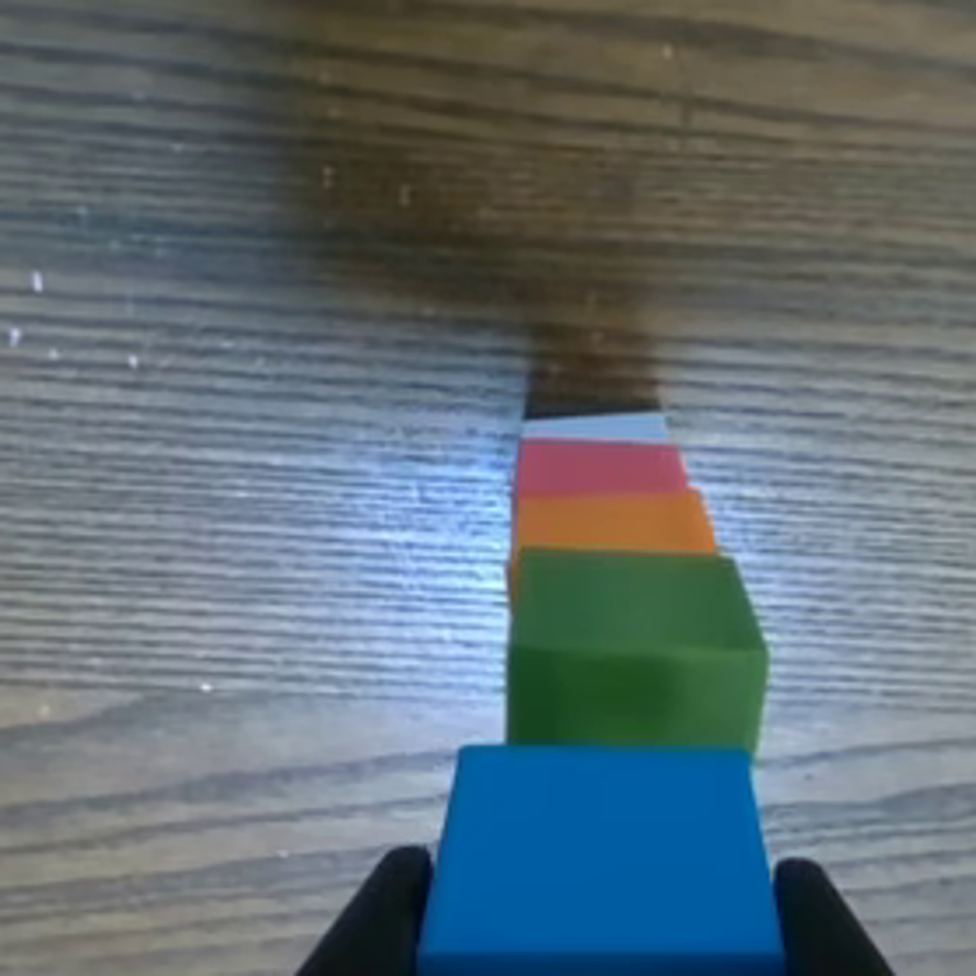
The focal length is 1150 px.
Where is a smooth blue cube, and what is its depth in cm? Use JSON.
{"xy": [596, 960], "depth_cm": 7.8}
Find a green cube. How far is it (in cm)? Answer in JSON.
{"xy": [638, 641], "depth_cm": 12.0}
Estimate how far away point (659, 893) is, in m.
0.084
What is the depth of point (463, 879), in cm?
8.5
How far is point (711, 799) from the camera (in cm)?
9.4
